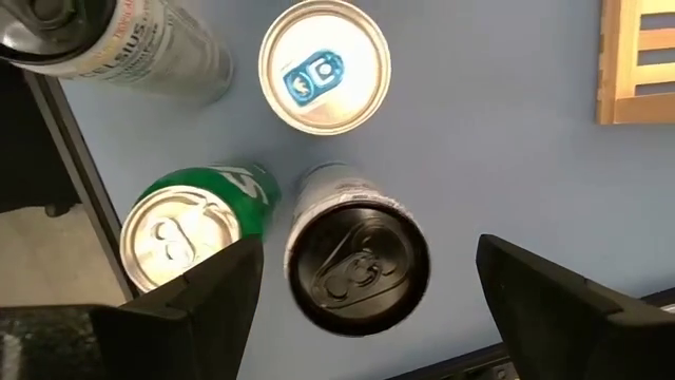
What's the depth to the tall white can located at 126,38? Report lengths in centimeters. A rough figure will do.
Depth: 12 centimeters.
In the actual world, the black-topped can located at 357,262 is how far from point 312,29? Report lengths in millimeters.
~91 millimeters
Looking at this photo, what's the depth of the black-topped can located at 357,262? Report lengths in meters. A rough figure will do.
Its depth is about 0.13 meters.
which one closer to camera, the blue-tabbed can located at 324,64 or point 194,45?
The blue-tabbed can located at 324,64, it seems.
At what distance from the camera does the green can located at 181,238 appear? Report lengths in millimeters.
Looks like 145 millimeters.
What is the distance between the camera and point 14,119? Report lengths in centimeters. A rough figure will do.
Roughly 25 centimeters from the viewpoint.
